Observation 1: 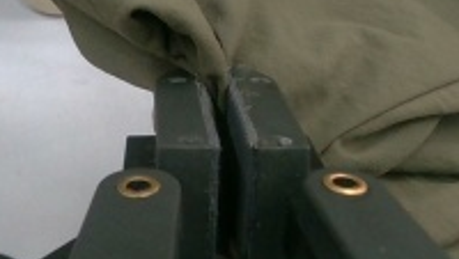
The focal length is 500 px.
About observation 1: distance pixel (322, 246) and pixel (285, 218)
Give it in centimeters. Around 1.7cm.
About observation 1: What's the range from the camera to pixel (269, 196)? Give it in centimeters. It's roughly 8.5cm from the lens.
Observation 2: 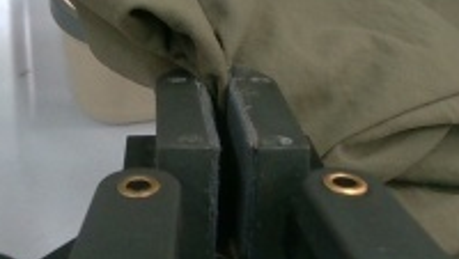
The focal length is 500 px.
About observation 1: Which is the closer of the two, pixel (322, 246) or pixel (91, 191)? Pixel (322, 246), by the look of it.
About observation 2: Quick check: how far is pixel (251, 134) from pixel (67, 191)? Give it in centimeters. Close to 21.3cm.
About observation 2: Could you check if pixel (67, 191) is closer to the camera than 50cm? Yes.
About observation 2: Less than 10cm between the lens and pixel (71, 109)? No.
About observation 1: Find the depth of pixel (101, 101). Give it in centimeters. About 30.6cm.
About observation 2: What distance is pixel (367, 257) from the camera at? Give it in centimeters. 6.3cm.
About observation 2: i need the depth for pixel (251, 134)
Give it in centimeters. It's 8.7cm away.
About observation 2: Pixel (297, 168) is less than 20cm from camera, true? Yes.
